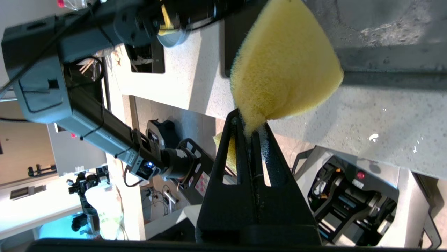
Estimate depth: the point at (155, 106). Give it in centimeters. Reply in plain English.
From the look of it, the point at (155, 106) is 288.3 cm from the camera.
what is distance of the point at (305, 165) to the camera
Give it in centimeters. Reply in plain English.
The point at (305, 165) has a depth from the camera of 110.2 cm.
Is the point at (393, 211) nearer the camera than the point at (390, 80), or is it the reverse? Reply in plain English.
Measured from the camera, the closer of the point at (393, 211) and the point at (390, 80) is the point at (390, 80).
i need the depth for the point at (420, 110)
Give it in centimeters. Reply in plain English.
Relative to the camera, the point at (420, 110) sits at a depth of 26.4 cm.
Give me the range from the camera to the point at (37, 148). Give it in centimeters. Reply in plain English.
The estimated depth of the point at (37, 148) from the camera is 261.9 cm.
